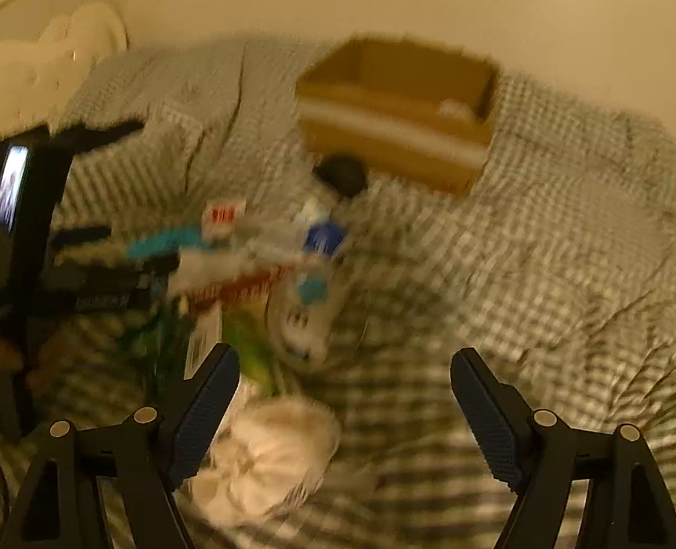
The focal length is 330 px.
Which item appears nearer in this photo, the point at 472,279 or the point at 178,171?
the point at 472,279

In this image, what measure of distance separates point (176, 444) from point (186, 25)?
4.011 ft

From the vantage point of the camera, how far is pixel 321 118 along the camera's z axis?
0.442 m

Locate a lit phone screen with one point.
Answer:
(13, 191)

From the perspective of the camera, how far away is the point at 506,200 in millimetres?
457

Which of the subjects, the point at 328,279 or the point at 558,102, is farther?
the point at 558,102

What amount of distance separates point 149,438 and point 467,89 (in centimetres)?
64.5

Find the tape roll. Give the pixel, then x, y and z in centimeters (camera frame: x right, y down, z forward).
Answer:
(309, 314), at (-2.4, 3.5, 28.2)

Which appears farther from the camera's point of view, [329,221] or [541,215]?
[541,215]

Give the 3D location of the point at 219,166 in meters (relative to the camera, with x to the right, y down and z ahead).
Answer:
(-0.206, -0.185, 0.523)

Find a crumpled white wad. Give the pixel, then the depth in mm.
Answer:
(272, 458), 191 mm

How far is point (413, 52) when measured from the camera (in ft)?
1.616

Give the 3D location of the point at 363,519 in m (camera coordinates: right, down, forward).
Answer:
(0.016, 0.165, 0.176)

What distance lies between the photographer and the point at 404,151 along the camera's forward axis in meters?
0.433

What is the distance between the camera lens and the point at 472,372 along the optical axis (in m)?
0.098

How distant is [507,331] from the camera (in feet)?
1.111

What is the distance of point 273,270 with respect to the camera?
1.090ft

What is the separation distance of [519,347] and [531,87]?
0.522 m

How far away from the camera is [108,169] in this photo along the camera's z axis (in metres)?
0.358

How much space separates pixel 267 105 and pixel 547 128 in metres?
0.570
